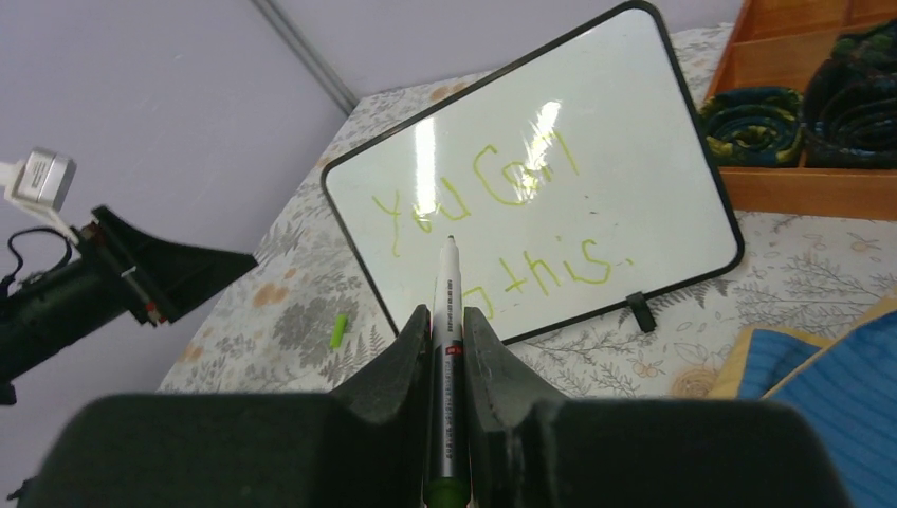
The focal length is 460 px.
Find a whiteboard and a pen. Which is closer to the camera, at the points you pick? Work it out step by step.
Whiteboard: pixel (635, 138), depth ~ 33.5 cm
Pen: pixel (449, 274), depth ~ 17.2 cm
Depths: 17.2 < 33.5
Closer: pen
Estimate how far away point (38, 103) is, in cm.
61.5
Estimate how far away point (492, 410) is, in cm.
6.8
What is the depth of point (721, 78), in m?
0.438
